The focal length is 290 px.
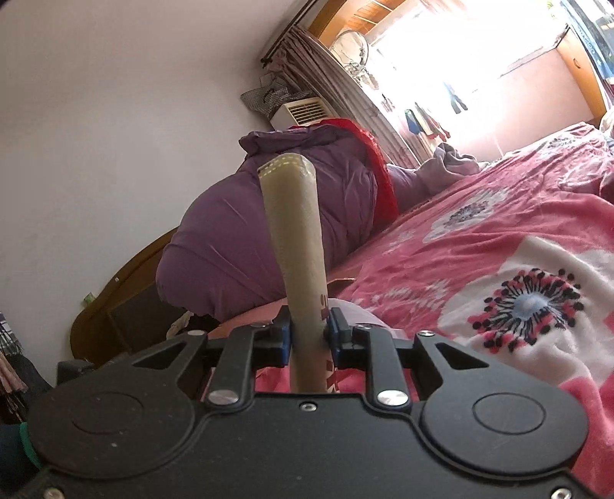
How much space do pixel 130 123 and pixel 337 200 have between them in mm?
1919

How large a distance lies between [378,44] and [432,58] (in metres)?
0.675

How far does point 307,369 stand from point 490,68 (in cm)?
353.6

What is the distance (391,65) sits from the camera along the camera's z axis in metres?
2.523

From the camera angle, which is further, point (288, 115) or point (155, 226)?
point (288, 115)

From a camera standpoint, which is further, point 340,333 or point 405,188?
point 405,188

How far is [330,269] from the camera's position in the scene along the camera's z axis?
0.886m

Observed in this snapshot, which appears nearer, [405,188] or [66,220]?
[405,188]

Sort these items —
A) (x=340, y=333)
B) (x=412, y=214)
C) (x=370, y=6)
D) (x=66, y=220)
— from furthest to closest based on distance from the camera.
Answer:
(x=370, y=6)
(x=66, y=220)
(x=412, y=214)
(x=340, y=333)

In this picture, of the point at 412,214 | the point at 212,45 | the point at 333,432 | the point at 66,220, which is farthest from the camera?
the point at 212,45

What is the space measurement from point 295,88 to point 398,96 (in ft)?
3.699

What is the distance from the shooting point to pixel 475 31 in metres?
2.064

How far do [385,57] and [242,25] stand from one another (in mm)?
1582

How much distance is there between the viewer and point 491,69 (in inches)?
86.70

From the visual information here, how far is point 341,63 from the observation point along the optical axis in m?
2.290

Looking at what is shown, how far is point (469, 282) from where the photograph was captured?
31.3 centimetres

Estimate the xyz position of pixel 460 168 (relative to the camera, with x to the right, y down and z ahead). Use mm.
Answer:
(593, -310, 977)

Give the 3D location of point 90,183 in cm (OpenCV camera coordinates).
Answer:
(-151.2, -44.3, 152.1)

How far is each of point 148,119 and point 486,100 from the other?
334.7cm

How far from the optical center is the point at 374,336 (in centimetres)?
9.0

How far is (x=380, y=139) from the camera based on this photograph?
2.345 meters

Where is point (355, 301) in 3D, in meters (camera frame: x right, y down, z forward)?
(0.080, 0.092, 0.477)

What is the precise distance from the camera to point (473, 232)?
0.435 meters
